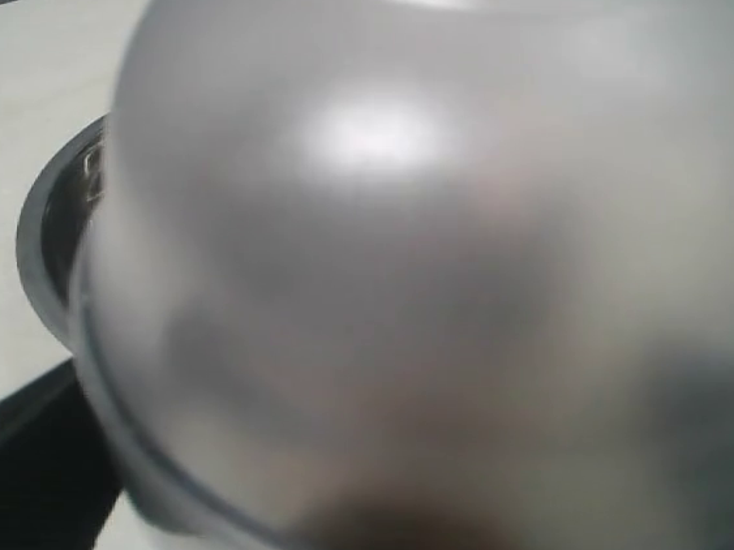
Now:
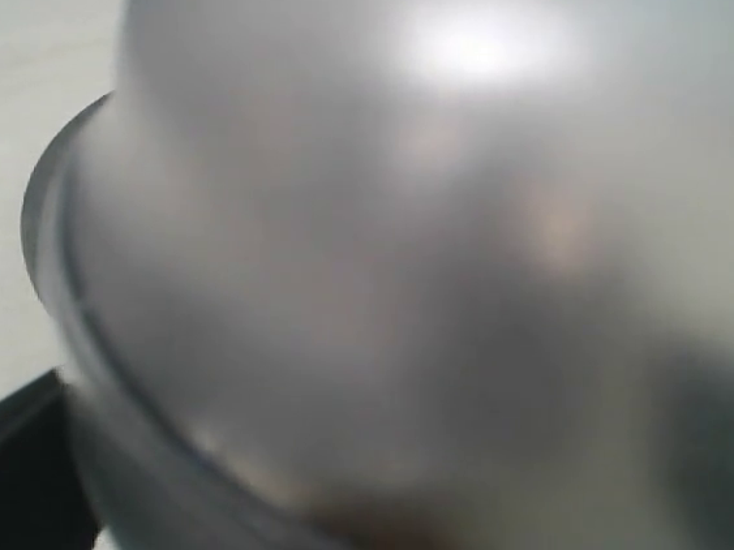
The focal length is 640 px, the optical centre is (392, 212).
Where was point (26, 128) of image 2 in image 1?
[22, 174]
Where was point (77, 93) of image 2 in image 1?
[66, 136]
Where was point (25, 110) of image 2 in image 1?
[20, 158]
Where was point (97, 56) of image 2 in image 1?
[82, 100]
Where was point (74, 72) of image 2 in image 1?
[62, 117]
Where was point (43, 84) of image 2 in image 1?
[35, 132]
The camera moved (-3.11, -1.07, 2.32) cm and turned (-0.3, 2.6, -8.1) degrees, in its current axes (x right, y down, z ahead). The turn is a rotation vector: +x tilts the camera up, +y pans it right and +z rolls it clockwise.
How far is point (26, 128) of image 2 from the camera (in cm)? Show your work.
Match in image 1: (22, 174)
Lens distortion: small
Corrected for the turn = (22, 174) rotated by (0.3, -2.6, 8.1) degrees = (-8, 114)
Parallax in x = -8 − 26 = -34 px
Pixels from centre = -8 − 392 = -400 px
Depth = (focal length × move right − pixels from centre × move ahead) ÷ parallax = (640 × (-3.11) − (-400) × 2.32) ÷ (-34) = (-1990.4 − (-928)) ÷ (-34) = -1062.4 ÷ (-34) = 31.2 cm
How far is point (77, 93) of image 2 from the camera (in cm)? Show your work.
Match in image 1: (66, 136)
Lens distortion: small
Corrected for the turn = (66, 136) rotated by (0.3, -2.6, 8.1) degrees = (43, 82)
Parallax in x = 43 − 77 = -34 px
Pixels from centre = 43 − 392 = -349 px
Depth = (focal length × move right − pixels from centre × move ahead) ÷ parallax = (640 × (-3.11) − (-349) × 2.32) ÷ (-34) = (-1990.4 − (-809.68)) ÷ (-34) = -1180.72 ÷ (-34) = 34.7 cm
